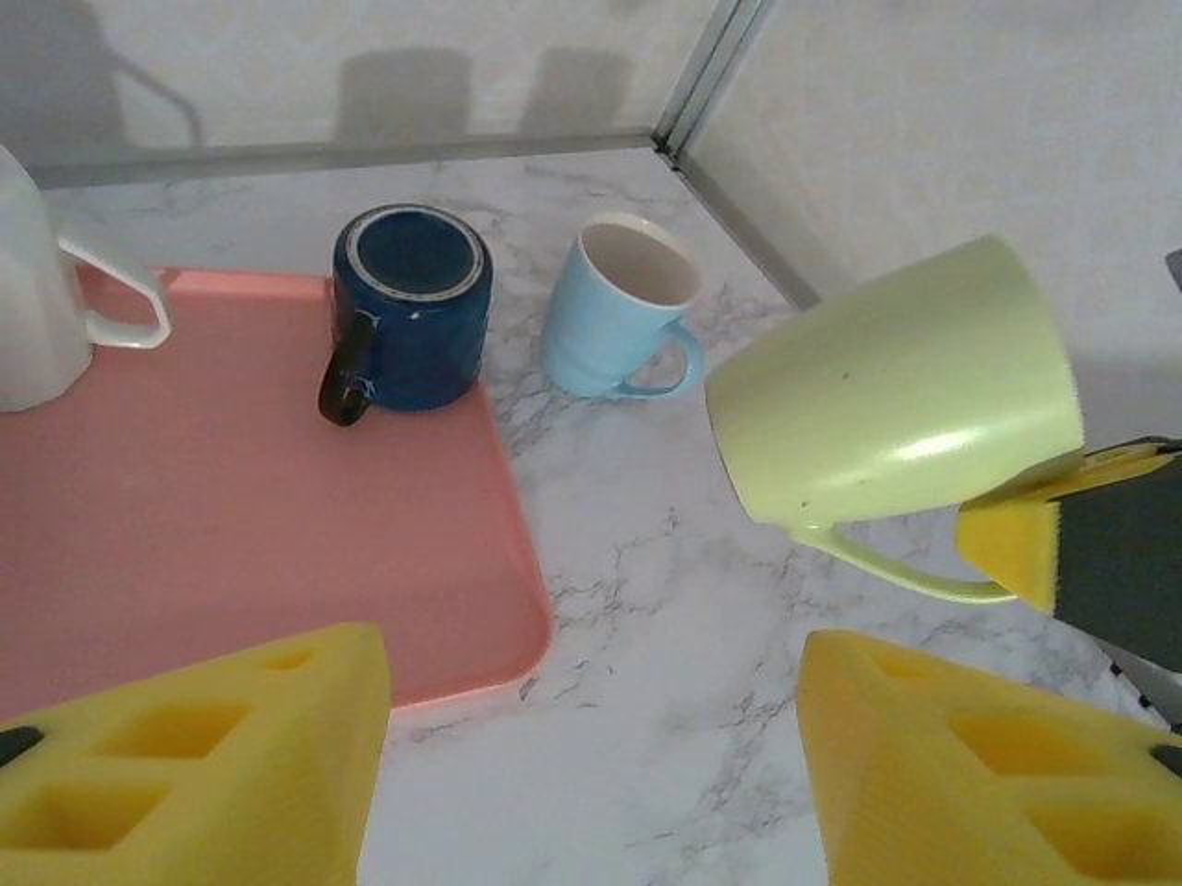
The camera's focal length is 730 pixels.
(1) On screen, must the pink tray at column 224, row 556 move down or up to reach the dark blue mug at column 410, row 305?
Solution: up
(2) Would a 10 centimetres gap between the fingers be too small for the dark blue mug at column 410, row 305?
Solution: no
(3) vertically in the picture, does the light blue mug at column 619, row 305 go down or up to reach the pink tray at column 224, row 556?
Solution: down
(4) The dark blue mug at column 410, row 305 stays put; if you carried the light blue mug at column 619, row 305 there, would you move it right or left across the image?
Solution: left
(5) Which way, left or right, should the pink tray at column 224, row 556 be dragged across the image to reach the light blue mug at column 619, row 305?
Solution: right
